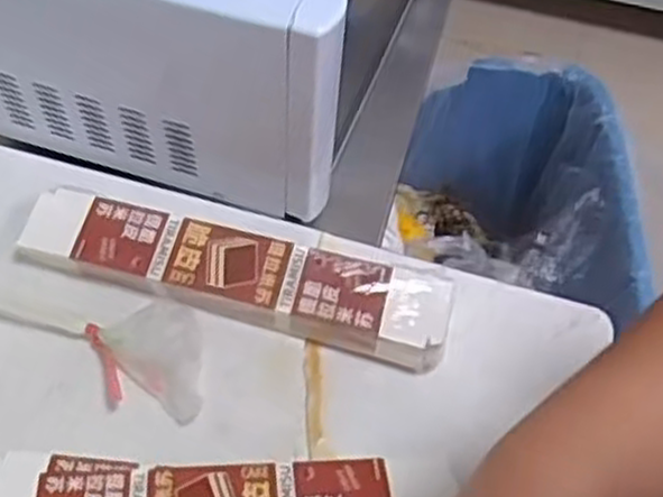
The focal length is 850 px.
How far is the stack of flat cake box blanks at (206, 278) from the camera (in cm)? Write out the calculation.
Edges: (32, 208), (448, 329)
True size ~ 35.7 cm
Size in pixels = sqrt((448 - 32)**2 + (329 - 208)**2) = 433 px
Depth = focal length * true size / size in pixels = 850 * 35.7 / 433 = 70.1 cm
